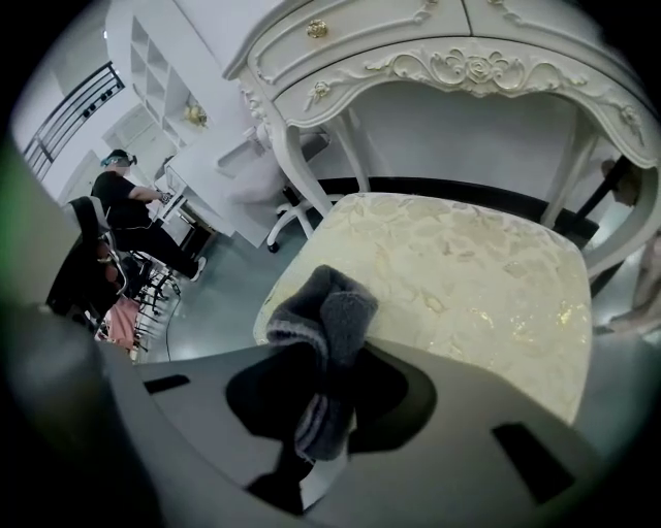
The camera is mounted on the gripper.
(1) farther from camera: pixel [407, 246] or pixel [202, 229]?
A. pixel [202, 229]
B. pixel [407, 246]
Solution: A
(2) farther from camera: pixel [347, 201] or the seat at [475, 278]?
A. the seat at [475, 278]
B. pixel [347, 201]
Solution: B
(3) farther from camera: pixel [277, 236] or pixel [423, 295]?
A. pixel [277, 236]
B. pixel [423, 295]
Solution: A
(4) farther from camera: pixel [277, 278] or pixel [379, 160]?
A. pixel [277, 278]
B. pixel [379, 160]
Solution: A
